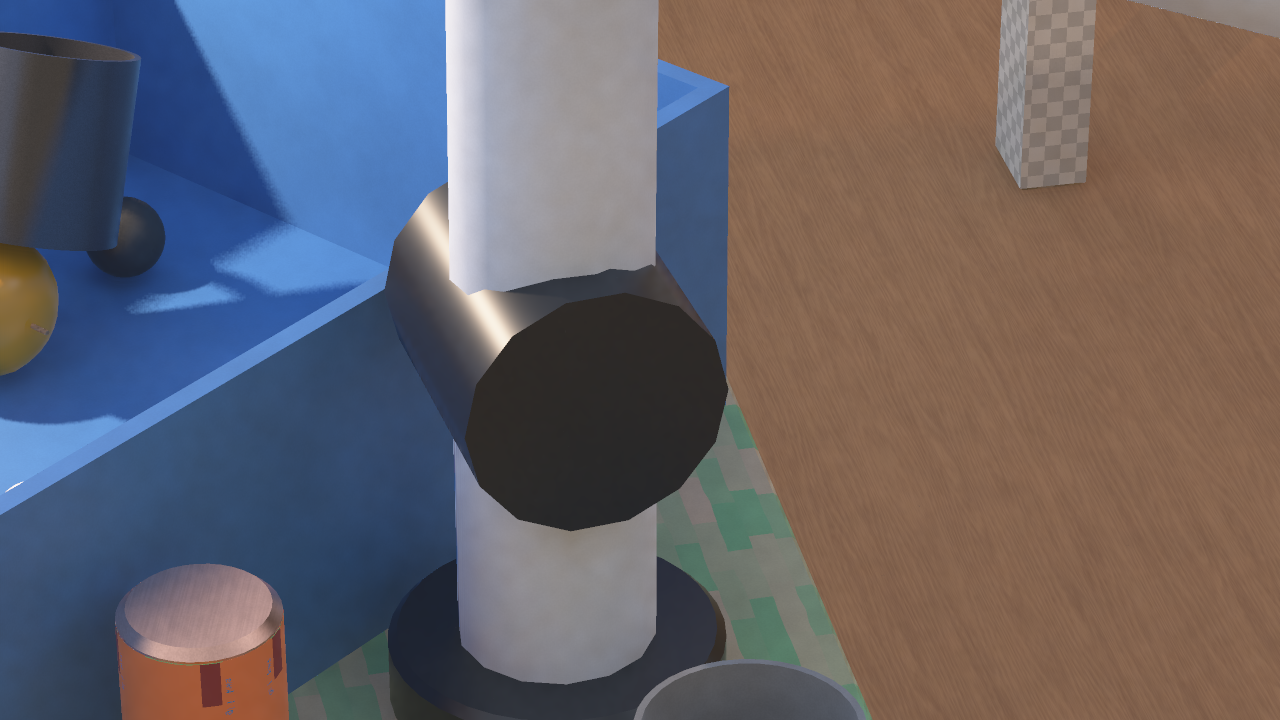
camera-to-ball seen at 133,241 distance: 2.20 meters
distance to pixel 845,620 minus distance to pixel 587,476: 1.56 meters
pixel 117,94 distance from viewpoint: 2.10 meters
distance between pixel 82,122 and the ball seen at 133,241: 0.12 meters
pixel 110,331 depth: 2.18 meters
pixel 880,679 distance from lens: 3.30 meters
